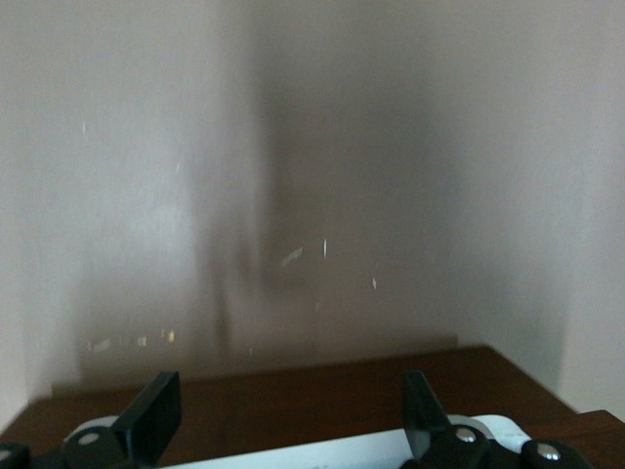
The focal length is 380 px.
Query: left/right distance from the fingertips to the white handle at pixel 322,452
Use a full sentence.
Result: I need to move sideways to line up with the white handle at pixel 322,452, and the move is 1.4 cm to the right.
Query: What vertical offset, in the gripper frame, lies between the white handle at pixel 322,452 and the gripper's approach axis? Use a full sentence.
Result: Looking through the wrist camera, the vertical separation between the gripper's forward line and the white handle at pixel 322,452 is 3.9 cm down.
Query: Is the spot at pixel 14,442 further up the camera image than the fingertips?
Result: No.
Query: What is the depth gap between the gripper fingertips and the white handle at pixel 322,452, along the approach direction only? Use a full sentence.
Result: In the pointing direction, the distance still to close between the jaws and the white handle at pixel 322,452 is 0.8 cm.
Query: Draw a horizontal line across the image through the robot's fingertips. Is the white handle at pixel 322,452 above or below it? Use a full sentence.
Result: The white handle at pixel 322,452 appears below the robot's fingertips in the image.
